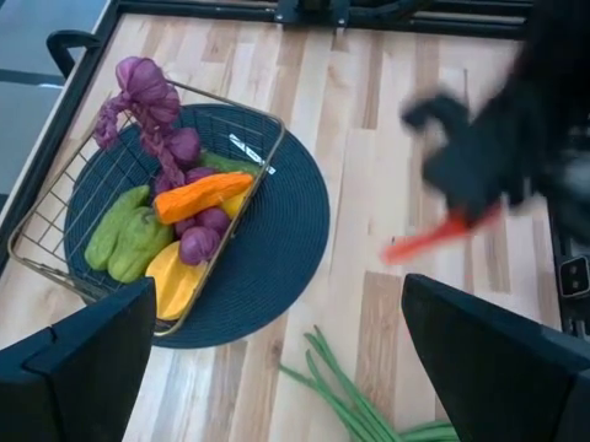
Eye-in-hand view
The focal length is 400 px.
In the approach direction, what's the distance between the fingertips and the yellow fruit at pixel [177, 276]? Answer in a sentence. In the pointing direction, the distance still to close between the jaws and the yellow fruit at pixel [177, 276] is 0.325 meters.
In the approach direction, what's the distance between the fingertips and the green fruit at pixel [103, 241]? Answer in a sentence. In the pointing direction, the distance still to close between the jaws and the green fruit at pixel [103, 241] is 0.381 meters.
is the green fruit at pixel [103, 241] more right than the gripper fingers No
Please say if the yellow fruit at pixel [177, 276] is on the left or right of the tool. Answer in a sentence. In this image, the yellow fruit at pixel [177, 276] sits on the gripper's left.
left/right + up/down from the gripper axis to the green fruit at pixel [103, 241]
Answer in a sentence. The alignment correction needed for the green fruit at pixel [103, 241] in the gripper's own frame is 0.191 meters left and 0.140 meters down.
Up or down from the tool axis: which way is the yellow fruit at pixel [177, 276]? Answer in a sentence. To aim directly at the yellow fruit at pixel [177, 276], the end effector must shift, in its own frame, down.
